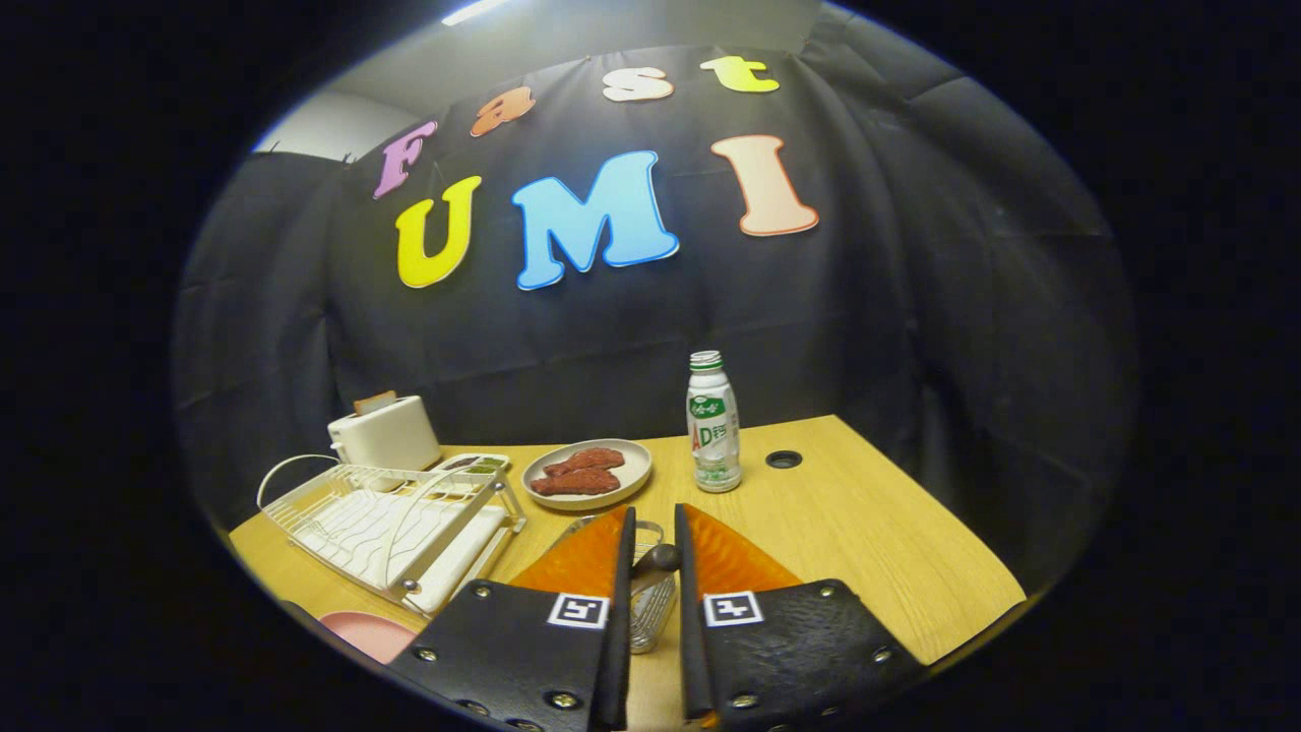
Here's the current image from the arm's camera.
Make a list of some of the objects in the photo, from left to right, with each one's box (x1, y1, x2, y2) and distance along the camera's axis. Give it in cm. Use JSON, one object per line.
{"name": "yellow letter U", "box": [395, 176, 482, 288], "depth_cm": 64.5}
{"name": "blue letter M", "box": [511, 150, 678, 291], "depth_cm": 57.7}
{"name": "white plate", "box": [521, 438, 652, 510], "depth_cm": 46.7}
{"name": "brown fried meat", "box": [531, 468, 620, 496], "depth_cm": 44.1}
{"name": "brown fried meat", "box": [543, 447, 624, 478], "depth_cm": 51.6}
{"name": "white plastic bottle", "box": [687, 351, 741, 493], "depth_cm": 37.4}

